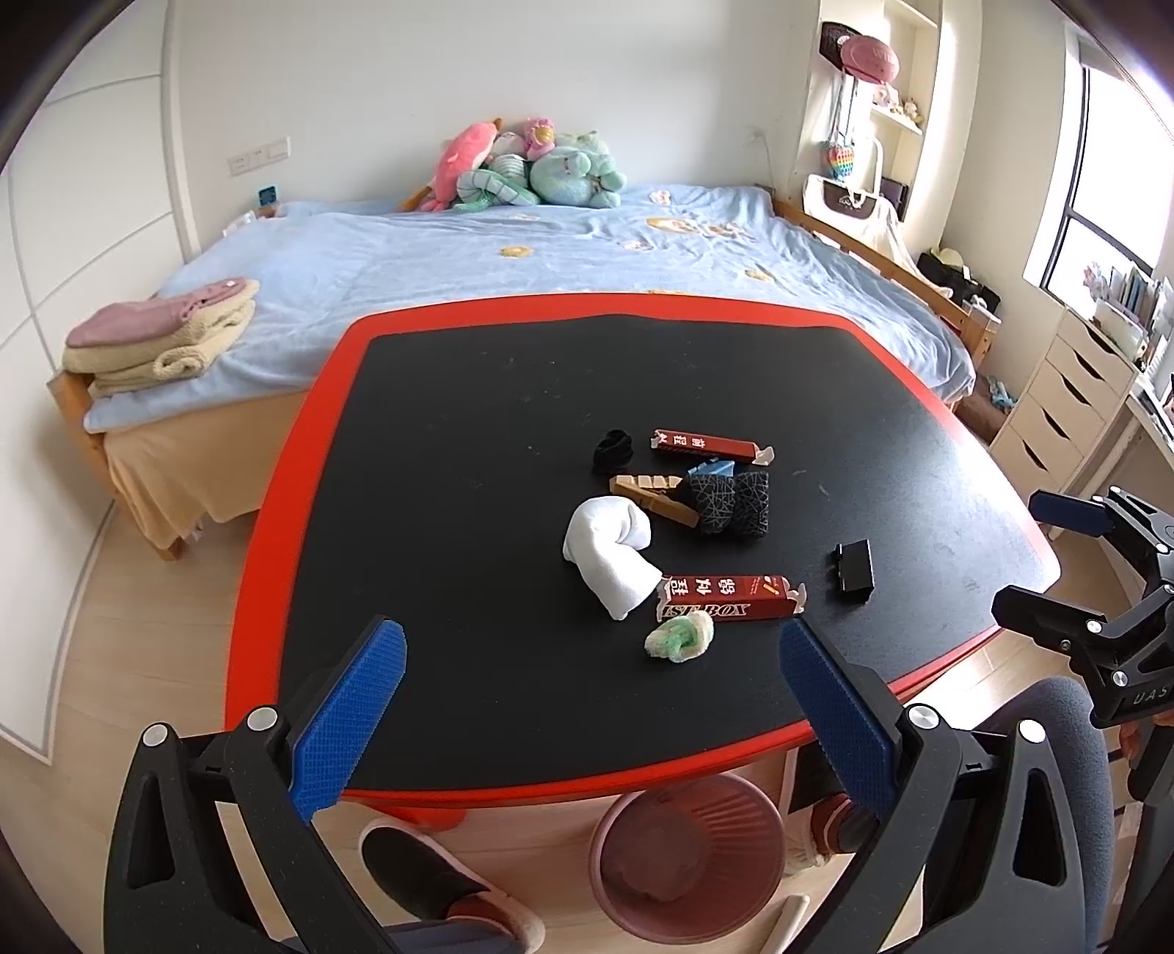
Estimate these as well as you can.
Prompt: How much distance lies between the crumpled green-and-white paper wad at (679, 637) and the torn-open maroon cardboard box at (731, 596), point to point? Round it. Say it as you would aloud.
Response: four centimetres

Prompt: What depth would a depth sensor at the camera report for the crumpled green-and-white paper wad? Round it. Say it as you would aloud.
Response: twenty-two centimetres

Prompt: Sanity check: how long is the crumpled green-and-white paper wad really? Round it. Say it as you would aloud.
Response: four centimetres

